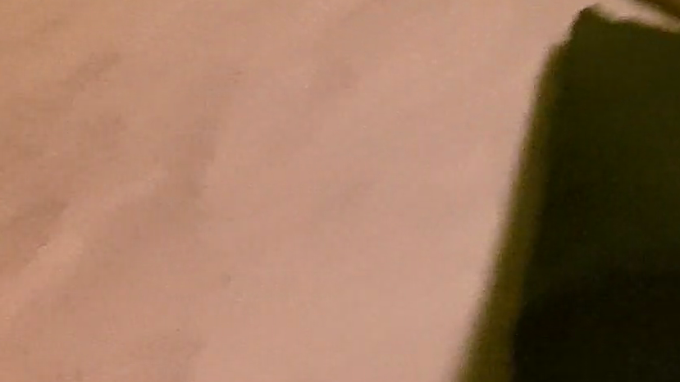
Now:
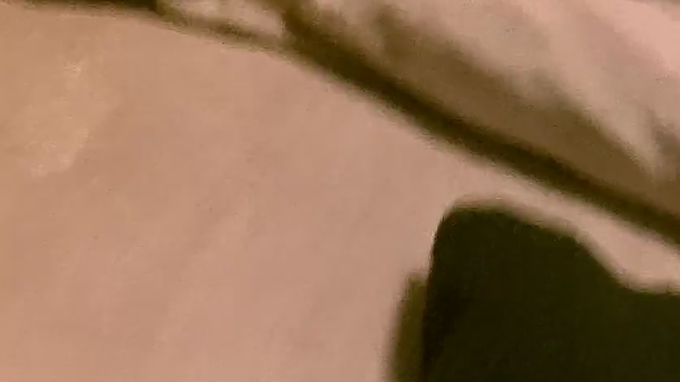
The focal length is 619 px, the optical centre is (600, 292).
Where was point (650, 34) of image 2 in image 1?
out of view
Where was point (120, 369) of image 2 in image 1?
[498, 115]
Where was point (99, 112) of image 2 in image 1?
out of view
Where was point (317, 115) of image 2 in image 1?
out of view
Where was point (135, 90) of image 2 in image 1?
out of view
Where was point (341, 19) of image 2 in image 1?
out of view
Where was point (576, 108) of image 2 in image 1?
out of view
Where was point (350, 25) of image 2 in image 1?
out of view
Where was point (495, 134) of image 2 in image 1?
out of view
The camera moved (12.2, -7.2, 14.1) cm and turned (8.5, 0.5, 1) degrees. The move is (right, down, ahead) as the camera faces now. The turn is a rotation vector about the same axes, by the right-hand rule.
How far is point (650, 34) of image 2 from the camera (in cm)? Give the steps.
Same point in image 1: out of view, so can't triangulate
Estimated depth ≈ 34.7 cm
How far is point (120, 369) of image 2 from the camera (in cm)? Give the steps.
Same point in image 1: (498, 115)
Lens distortion: too large to triangulate
Estimated depth ≈ 17.6 cm
